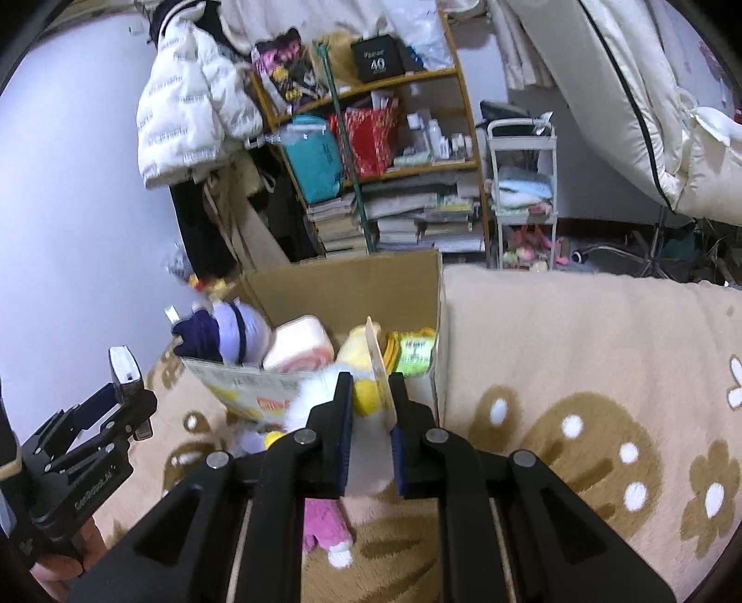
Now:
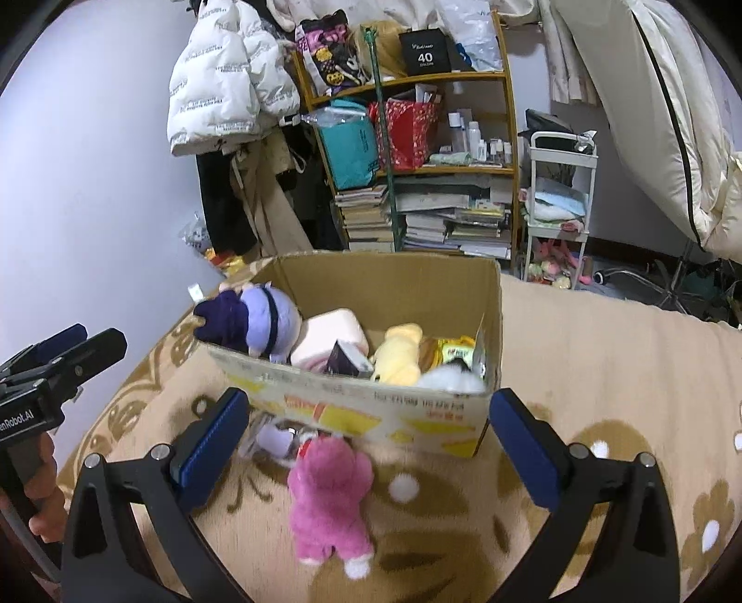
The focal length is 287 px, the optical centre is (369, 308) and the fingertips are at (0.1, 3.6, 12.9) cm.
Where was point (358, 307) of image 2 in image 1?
[322, 313]
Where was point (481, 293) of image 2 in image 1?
[429, 285]
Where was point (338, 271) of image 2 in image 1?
[300, 282]
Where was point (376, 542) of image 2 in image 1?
[355, 530]
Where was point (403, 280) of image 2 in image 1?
[359, 283]
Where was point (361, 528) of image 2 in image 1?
[336, 516]
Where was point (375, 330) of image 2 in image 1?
[341, 333]
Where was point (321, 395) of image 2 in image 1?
[285, 394]
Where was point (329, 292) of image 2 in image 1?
[296, 302]
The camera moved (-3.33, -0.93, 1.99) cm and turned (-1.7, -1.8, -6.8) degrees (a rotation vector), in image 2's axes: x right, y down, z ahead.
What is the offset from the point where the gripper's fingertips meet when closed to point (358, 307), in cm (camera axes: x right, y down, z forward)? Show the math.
In image 1: (322, 313)
Lens distortion: small
Without the rotation = (322, 313) rotated by (1.7, 1.8, 6.8) degrees = (331, 299)
Parallax in x = 331 - 358 = -27 px
Pixels from centre = 331 - 369 = -38 px
Depth = (focal length · move right - pixels from centre · move ahead) / parallax = (287 · (-3.33) - (-38) · 1.99) / (-27) = (-955.71 - (-75.62)) / (-27) = -880.09 / (-27) = 32.6 cm
Right of the camera = (x - centre x) · depth / focal length = (358 - 369) · 32.6 / 287 = -1.2 cm
Down from the camera = (y - centre y) · depth / focal length = (307 - 308) · 32.6 / 287 = -0.1 cm
Offset = (right, down, depth) - fingertips = (-1.2, -0.1, 32.6) - (0.1, 3.6, 12.9) = (-1.3, -3.7, 19.7) cm
Between the fingers? no
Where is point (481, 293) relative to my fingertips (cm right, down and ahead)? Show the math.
In image 1: (429, 285)
Lens distortion: too large to triangulate
Estimated depth ≈ 26.2 cm
Right of the camera ≈ 10.8 cm
Down from the camera ≈ -1.4 cm
Offset = (right, down, depth) - fingertips = (10.8, -1.4, 26.2) - (0.1, 3.6, 12.9) = (10.7, -5.0, 13.3) cm
Between the fingers? no
